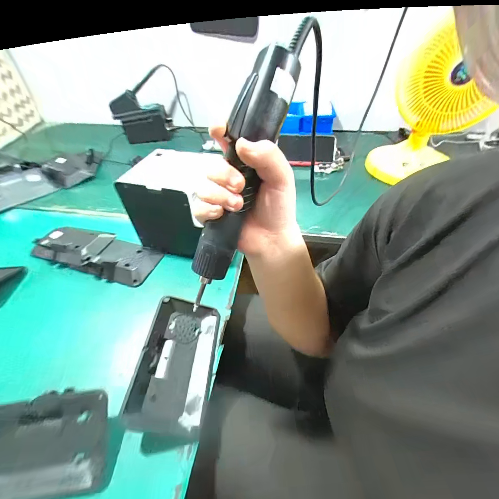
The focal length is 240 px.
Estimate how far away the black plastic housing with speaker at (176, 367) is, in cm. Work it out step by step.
Edge pixels: (189, 301), (155, 434)
Real size parallel to the image plane ≈ 17.5 cm
Size in pixels = √((189 − 155)² + (434 − 301)²) = 137 px
Depth = focal length × real size / size in pixels = 240 × 17.5 / 137 = 30.7 cm
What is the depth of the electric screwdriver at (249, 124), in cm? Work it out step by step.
Edge pixels: (313, 17), (194, 310)
Real size parallel to the image plane ≈ 27.9 cm
Size in pixels = √((313 − 194)² + (310 − 17)²) = 316 px
Depth = focal length × real size / size in pixels = 240 × 27.9 / 316 = 21.2 cm
